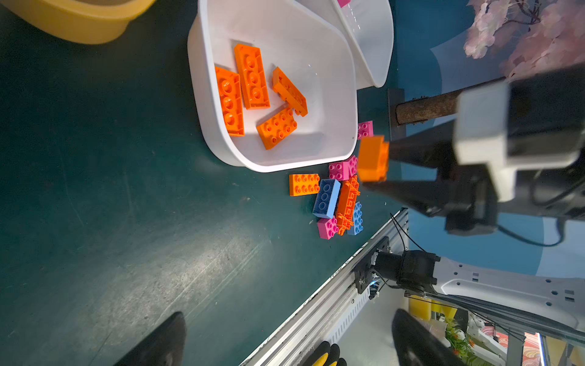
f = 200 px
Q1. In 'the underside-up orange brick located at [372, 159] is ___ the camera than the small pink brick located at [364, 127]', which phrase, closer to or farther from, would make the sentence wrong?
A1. farther from

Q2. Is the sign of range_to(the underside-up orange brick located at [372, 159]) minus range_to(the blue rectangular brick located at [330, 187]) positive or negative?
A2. negative

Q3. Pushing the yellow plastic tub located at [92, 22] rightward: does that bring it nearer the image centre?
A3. yes

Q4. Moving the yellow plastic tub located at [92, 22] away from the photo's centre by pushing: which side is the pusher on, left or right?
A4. right

